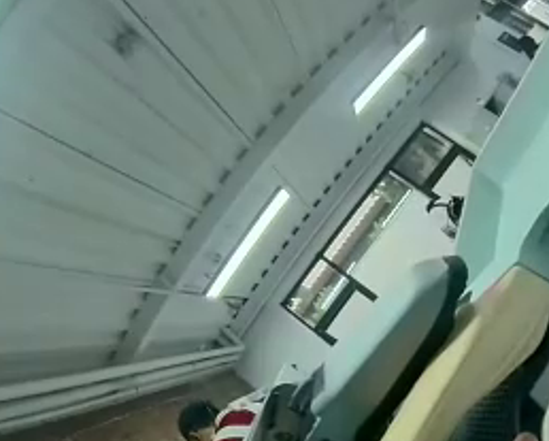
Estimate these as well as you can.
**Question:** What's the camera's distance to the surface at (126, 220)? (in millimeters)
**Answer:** 2496 millimeters

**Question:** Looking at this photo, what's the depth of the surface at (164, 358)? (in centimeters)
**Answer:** 341.6 centimeters

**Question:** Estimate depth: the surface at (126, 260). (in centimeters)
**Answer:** 271.5 centimeters

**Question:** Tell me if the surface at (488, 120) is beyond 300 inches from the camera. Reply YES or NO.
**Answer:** NO

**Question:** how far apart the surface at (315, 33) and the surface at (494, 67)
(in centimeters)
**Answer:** 282.0 centimeters

